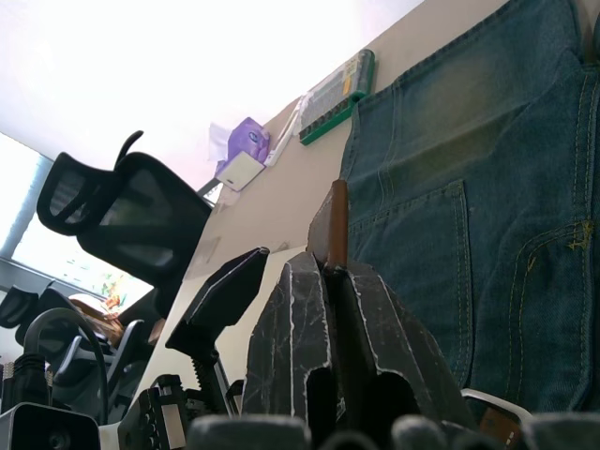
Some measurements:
Need depth of the spot at pixel 459,182 from the camera. I need it in centimetres. Answer in JSON.
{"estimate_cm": 31.0}
From this vantage point, how far off is the spot at pixel 433,277 in centimetres? Answer in JSON.
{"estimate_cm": 28.6}
Please tell me the depth of the spot at pixel 395,21 as seen from the camera. I need it in centimetres. Answer in JSON.
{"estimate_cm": 73.7}
Determine whether the spot at pixel 421,95 or the spot at pixel 63,161 is closer to the camera. Answer in JSON.
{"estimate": "spot at pixel 421,95"}
